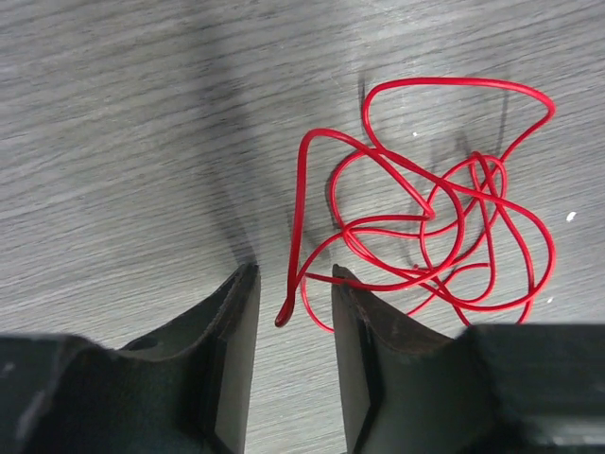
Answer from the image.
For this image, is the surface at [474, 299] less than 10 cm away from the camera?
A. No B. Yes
A
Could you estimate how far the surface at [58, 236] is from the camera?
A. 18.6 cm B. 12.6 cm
B
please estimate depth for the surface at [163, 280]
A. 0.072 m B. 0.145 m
B
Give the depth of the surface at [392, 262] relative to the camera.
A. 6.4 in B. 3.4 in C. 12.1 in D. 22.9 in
A
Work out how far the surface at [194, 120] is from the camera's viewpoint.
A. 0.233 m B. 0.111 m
B
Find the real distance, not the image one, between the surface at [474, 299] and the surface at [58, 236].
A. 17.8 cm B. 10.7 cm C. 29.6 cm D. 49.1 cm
A
